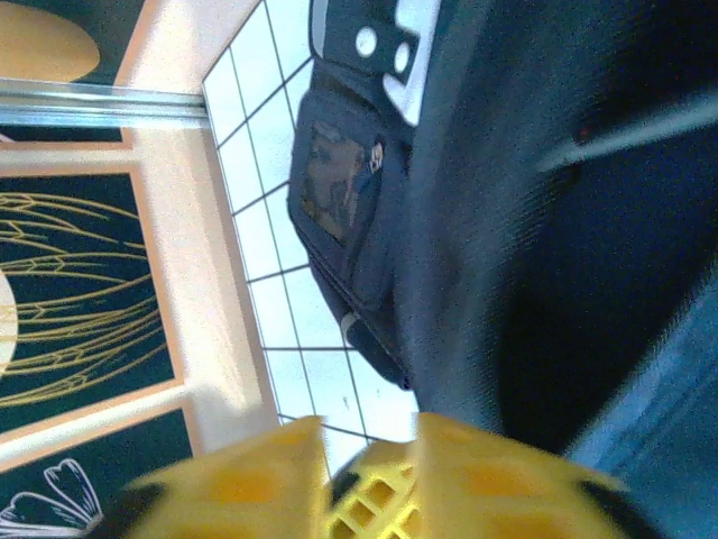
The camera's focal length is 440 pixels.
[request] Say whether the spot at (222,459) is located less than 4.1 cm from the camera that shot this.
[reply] no
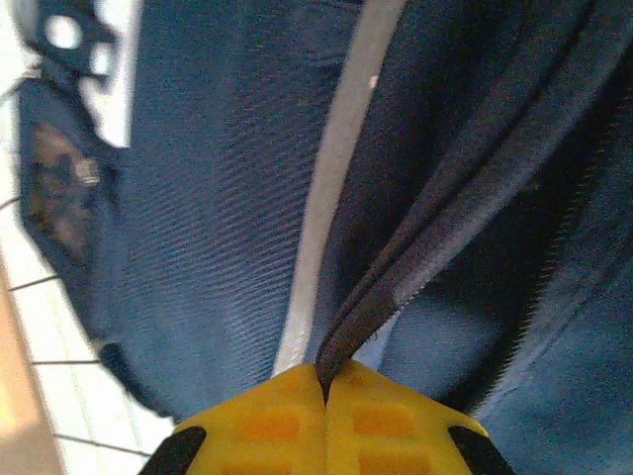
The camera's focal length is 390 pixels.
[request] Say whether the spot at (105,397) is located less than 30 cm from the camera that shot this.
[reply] no
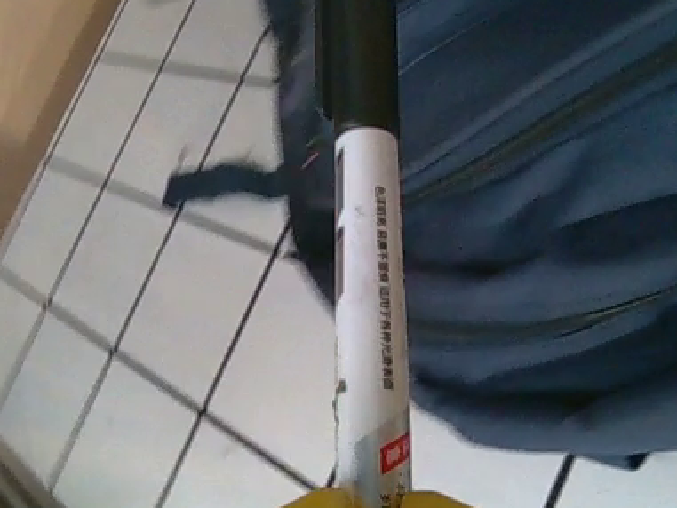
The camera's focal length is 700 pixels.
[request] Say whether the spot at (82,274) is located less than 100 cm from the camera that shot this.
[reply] yes
